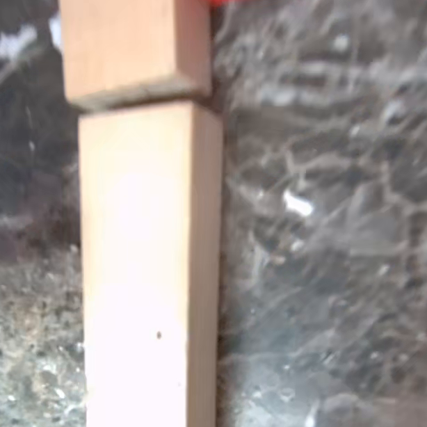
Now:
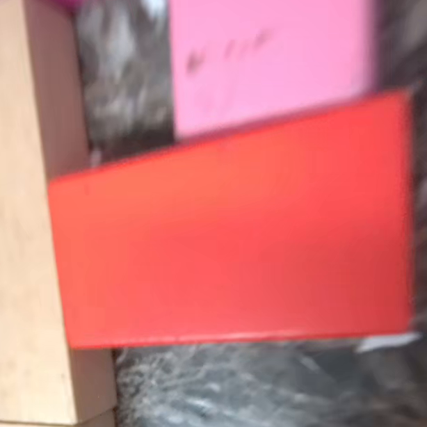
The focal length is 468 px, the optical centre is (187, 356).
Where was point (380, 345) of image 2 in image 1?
out of view
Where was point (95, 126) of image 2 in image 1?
out of view
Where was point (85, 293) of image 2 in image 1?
out of view
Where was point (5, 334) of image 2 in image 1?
out of view
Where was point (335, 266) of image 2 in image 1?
out of view
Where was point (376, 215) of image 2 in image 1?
out of view
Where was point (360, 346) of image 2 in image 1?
out of view
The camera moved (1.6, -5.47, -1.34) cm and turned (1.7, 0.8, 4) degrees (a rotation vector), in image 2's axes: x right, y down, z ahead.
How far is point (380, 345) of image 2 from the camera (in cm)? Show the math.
Same point in image 1: out of view, so can't triangulate
Estimated depth ≈ 8.0 cm
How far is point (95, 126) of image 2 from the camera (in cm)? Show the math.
Same point in image 1: out of view, so can't triangulate
Estimated depth ≈ 9.7 cm
